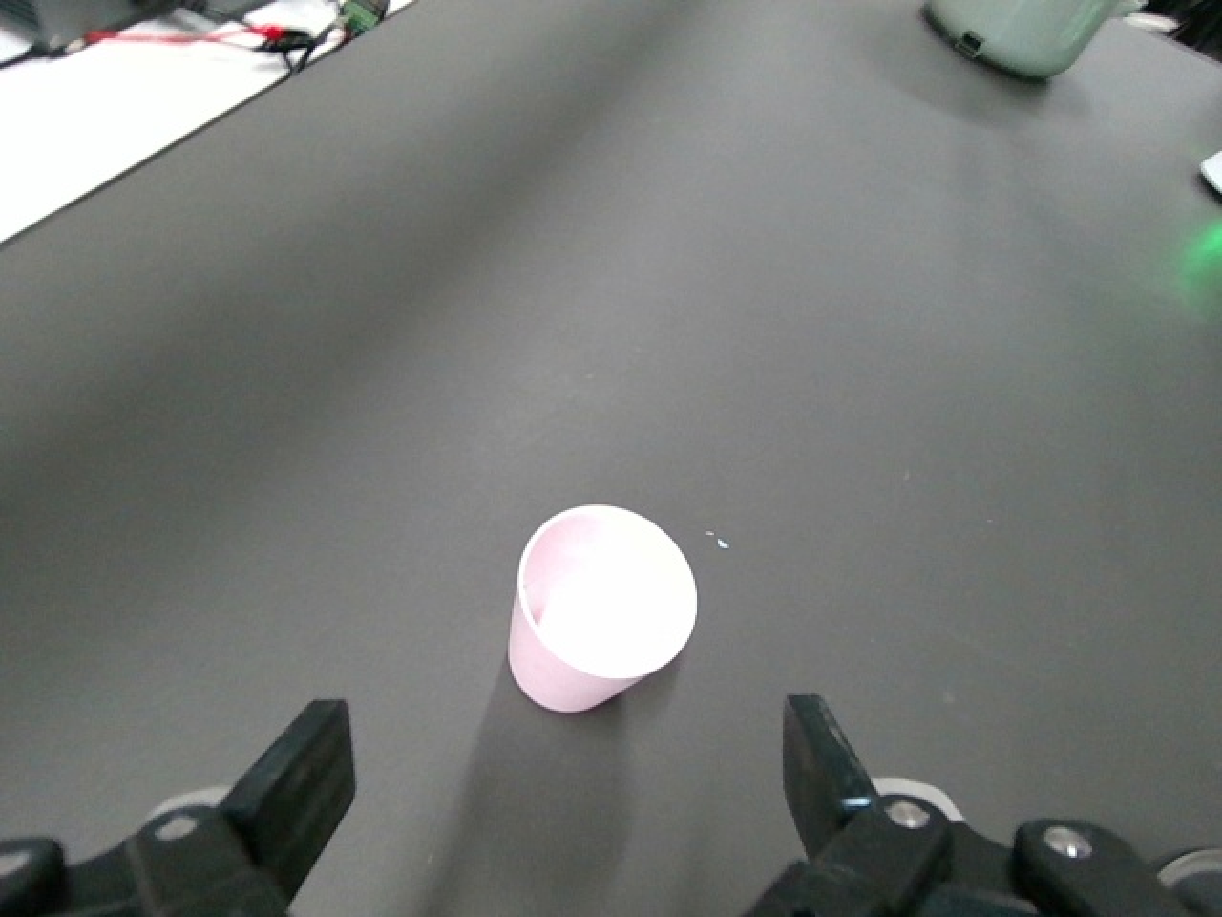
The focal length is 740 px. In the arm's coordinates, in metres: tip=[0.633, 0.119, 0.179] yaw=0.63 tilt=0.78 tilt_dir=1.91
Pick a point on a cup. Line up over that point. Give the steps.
Cup: pixel (602, 635)
Spot straight below the gripper: (478, 874)
Gap right in the picture ≈ 0.050 m
Gap up in the picture ≈ 0.108 m
Picture right, in the arm's axes = (cos(yaw), sin(yaw)) = (cos(0.63), sin(0.63)) = (0.808, 0.589)
Picture up, in the arm's axes = (-sin(yaw), cos(yaw)) = (-0.589, 0.808)
Move = gap right × picture right + gap up × picture up = 0.050 × (0.808, 0.589) + 0.108 × (-0.589, 0.808) = (-0.023, 0.117) m
New position = tip + move = (0.633, 0.119) + (-0.023, 0.117) = (0.610, 0.236) m
Distance to move = √((-0.023)² + 0.117²) = 0.119 m
Already lined up (within 0.02 m)? 0.119 ≥ 0.02, so no
